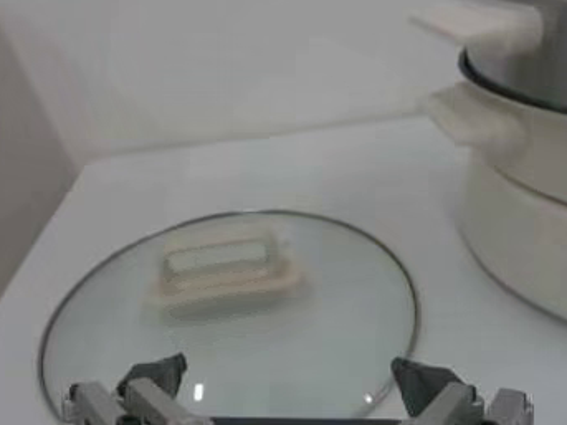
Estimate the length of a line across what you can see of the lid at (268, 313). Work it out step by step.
Real size: about 28.0 cm
Opposite edges: (57, 311), (417, 316)
Size in the image = sqrt((417 - 57)^2 + (316 - 311)^2) = 360 px
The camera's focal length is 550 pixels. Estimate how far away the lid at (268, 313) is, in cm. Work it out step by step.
Distance = focal length * real size / size in the image = 550 * 28.0 / 360 = 42.8 cm
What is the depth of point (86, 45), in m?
0.655
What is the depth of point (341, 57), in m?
0.663
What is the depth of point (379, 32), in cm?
64.9
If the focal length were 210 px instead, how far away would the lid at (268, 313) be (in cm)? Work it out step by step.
Distance = focal length * real size / size in the image = 210 * 28.0 / 360 = 16.3 cm
